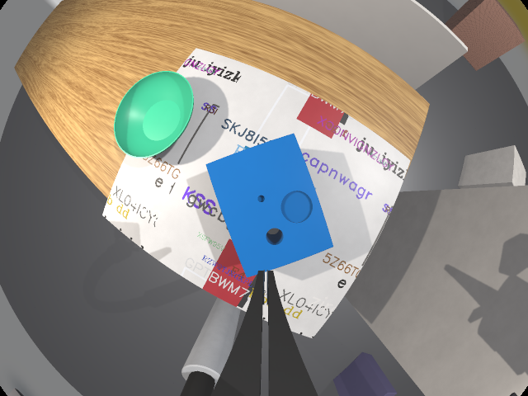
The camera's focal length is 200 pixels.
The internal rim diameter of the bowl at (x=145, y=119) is 14.4 centimeters.
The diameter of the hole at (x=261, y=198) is 0.8 centimeters.
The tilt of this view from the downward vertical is 0 degrees.
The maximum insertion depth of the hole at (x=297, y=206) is 0.4 centimeters.
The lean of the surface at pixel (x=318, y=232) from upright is 90 degrees.
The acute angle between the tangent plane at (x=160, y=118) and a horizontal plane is 0 degrees.
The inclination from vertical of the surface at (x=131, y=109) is 44 degrees.
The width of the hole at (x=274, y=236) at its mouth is 2.0 centimeters.
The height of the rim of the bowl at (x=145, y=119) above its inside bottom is 3.9 centimeters.
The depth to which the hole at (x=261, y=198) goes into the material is 0.5 centimeters.
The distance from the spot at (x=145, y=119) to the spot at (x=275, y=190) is 26.0 centimeters.
